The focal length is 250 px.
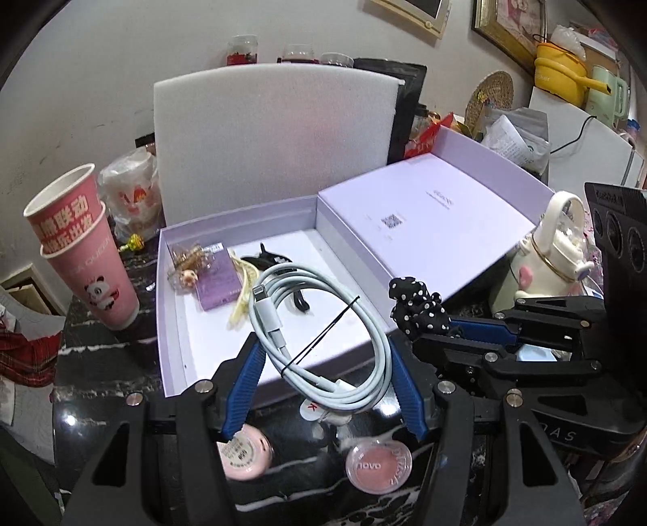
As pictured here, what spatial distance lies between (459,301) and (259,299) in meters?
0.286

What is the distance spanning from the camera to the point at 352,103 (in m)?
0.279

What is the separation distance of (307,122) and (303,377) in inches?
12.06

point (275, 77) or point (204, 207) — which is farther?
point (204, 207)

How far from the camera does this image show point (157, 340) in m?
0.218

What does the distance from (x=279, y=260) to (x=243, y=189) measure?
0.401 ft

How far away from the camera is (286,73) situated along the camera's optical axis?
235mm

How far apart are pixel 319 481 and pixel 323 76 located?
17.01 inches

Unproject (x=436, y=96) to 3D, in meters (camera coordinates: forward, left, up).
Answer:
(0.515, -0.323, 0.503)

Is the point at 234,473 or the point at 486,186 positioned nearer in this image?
the point at 234,473

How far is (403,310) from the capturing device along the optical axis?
14.7cm

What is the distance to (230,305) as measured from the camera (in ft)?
0.846

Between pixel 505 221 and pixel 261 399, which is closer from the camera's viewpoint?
pixel 261 399

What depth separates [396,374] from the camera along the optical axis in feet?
0.313

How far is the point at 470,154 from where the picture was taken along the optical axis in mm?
301

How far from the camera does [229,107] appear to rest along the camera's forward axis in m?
0.247

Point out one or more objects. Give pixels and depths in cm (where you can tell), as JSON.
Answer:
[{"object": "pink compact", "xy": [378, 465], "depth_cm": 15.2}, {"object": "white foam board", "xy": [275, 134], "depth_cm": 28.4}, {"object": "open lavender box", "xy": [174, 283], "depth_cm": 25.2}, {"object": "cream teapot-shaped bottle", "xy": [554, 251]}, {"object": "purple packet", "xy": [218, 279], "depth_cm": 26.2}, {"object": "scrunchie", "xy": [421, 312], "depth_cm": 14.0}]

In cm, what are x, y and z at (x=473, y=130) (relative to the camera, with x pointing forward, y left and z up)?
(46.6, -38.3, 36.4)
